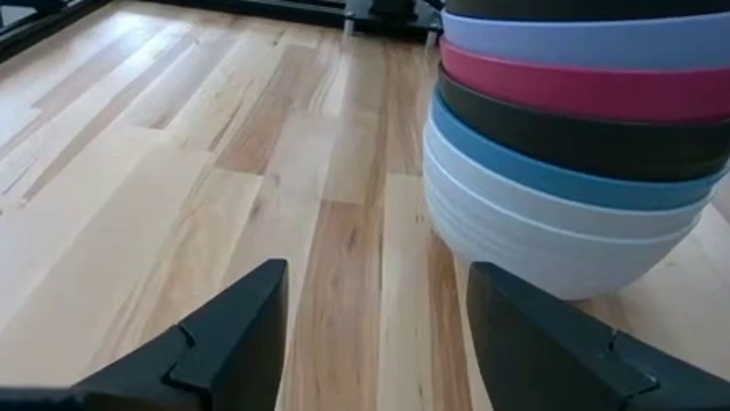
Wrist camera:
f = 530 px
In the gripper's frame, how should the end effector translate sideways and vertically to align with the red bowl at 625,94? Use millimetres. Move the gripper 99 mm right and 23 mm up.
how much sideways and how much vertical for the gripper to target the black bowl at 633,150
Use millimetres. Approximately 107 mm right and 0 mm up.
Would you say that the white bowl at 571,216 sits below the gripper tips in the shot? No.
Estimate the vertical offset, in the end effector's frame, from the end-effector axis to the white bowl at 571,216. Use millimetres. Go 28 mm down.
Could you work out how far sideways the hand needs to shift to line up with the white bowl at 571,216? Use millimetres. About 86 mm right.
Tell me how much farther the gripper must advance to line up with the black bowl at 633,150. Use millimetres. 108 mm or so.
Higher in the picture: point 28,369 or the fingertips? The fingertips are higher in the picture.
